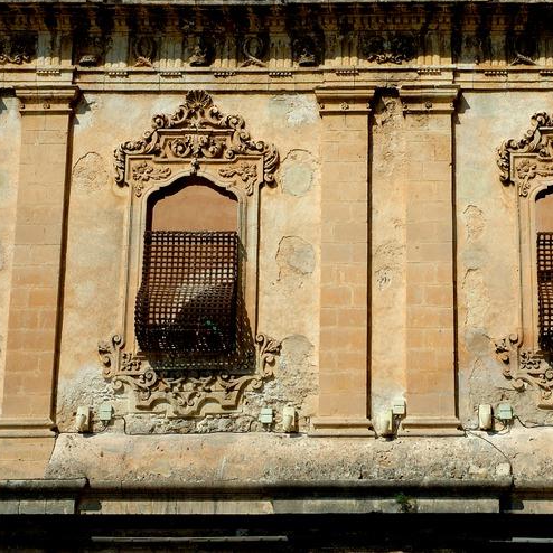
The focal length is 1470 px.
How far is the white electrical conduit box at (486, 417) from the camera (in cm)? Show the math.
Edge pixels: (485, 404), (486, 430)
True size ~ 27.5 cm
Apparent size = sqrt((486 - 485)**2 + (430 - 404)**2) = 26 px
Depth = focal length * true size / apparent size = 1470 * 27.5 / 26 = 1554.8 cm
